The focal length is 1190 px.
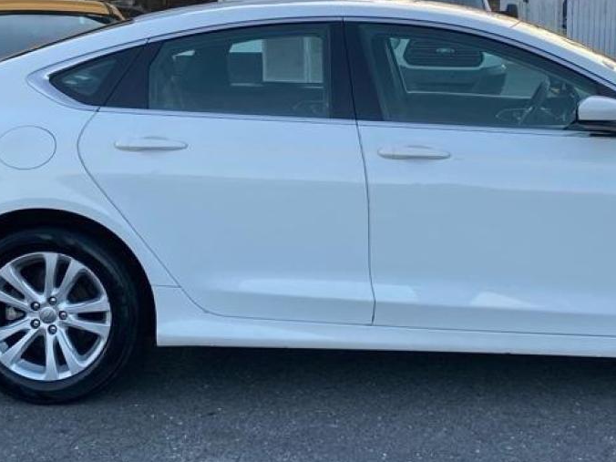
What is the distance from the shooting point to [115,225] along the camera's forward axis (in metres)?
4.71

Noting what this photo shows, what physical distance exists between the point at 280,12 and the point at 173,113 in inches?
23.6

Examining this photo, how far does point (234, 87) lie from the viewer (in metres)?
4.79

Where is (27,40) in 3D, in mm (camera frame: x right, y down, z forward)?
(-2116, -1451, 9246)

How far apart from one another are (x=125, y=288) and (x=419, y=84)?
1406 mm

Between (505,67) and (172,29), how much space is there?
4.44 ft

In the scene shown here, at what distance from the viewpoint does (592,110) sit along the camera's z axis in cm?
444

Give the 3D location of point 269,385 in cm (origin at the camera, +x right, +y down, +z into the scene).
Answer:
(-16, 65, 512)

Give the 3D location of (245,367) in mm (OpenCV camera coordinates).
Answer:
(-270, 599, 5351)

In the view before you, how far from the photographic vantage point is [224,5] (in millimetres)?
5007

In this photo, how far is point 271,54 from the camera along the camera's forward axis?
4795mm

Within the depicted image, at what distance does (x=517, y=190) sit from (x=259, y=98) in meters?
1.09

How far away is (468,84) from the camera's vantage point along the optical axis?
472 centimetres

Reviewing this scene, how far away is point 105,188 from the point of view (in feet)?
15.4

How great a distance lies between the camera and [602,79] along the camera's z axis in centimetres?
462

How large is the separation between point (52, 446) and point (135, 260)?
77 cm

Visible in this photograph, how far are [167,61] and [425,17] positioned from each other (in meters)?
1.05

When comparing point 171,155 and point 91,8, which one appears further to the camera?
point 91,8

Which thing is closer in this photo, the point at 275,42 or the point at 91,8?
the point at 275,42

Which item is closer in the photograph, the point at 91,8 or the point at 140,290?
the point at 140,290

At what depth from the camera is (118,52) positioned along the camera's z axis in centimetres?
485
